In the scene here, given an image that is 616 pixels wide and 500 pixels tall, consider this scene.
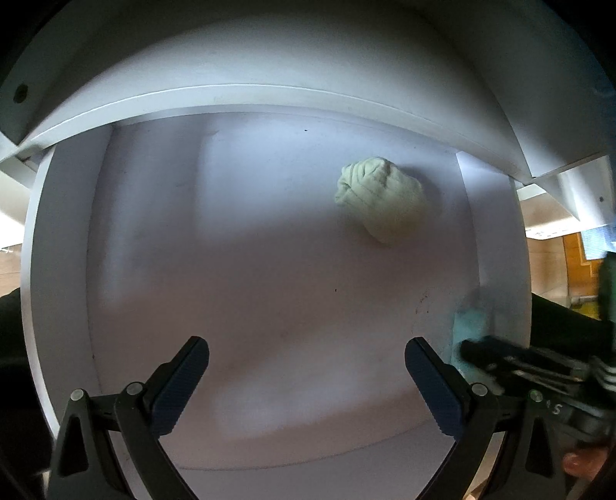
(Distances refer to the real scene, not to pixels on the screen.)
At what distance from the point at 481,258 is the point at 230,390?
319 mm

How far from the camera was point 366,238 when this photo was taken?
0.207 m

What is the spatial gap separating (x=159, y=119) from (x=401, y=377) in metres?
0.352

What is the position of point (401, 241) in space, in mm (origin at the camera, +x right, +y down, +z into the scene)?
(93, -23, 218)

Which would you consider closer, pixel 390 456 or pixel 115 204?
pixel 115 204

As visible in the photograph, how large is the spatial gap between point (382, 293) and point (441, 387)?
141 millimetres

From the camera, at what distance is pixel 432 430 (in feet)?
0.675

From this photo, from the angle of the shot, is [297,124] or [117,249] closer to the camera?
[117,249]

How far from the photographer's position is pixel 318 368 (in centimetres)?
18.1

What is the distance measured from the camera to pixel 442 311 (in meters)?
0.224

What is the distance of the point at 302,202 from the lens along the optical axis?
0.195 m

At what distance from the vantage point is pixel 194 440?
144 mm

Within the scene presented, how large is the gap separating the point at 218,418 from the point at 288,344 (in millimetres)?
89

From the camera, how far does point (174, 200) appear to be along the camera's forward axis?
16.6 centimetres

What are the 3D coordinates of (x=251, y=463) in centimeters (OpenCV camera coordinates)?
(-5.0, 18.1, 15.3)

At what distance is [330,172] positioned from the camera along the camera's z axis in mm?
206
